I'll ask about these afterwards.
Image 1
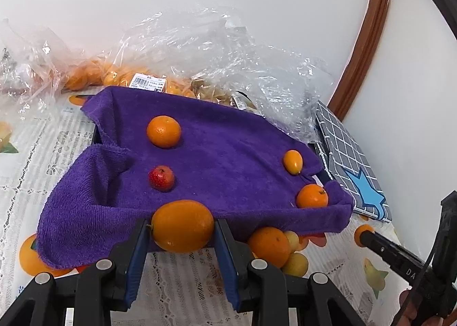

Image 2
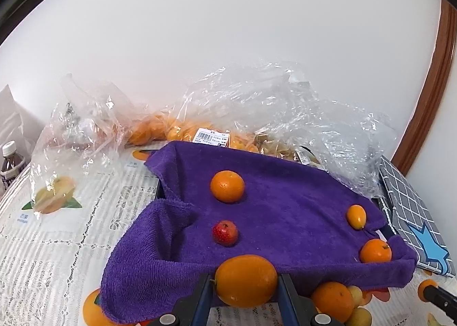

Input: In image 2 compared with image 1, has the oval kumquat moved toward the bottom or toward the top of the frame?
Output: toward the bottom
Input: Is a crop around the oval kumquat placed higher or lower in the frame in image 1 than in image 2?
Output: higher
